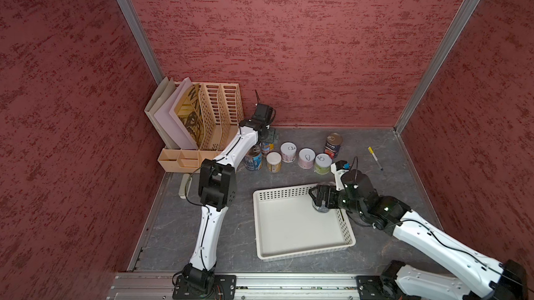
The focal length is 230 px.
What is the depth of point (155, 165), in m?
1.010
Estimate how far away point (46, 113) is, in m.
0.544
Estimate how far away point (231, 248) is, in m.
0.839
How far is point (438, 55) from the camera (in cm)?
92.5
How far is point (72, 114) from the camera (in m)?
0.611
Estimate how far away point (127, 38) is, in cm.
82.4
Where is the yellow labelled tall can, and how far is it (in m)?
(268, 146), 1.041 m
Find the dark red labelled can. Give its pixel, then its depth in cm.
(334, 139), 103.9 cm
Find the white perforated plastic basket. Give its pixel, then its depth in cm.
(288, 224), 90.1 cm
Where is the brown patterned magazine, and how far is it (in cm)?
(188, 109), 98.4 cm
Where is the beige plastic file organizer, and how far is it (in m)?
(223, 103), 1.101 m
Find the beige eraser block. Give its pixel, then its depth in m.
(183, 188), 0.941 m
